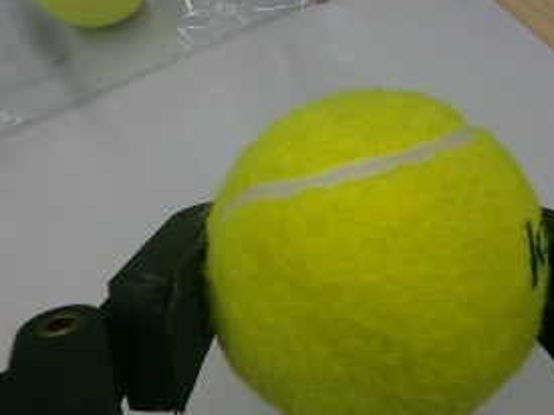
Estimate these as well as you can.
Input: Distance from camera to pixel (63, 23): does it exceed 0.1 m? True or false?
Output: true
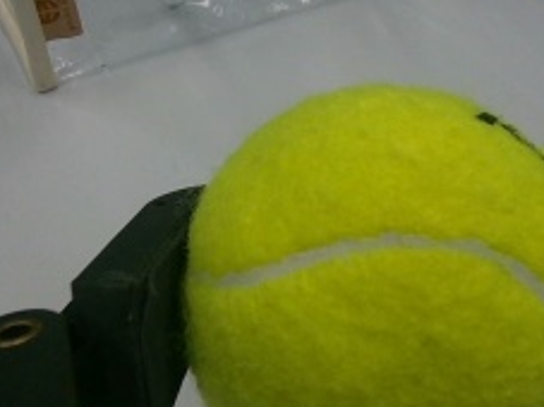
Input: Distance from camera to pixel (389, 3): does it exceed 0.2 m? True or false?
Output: true
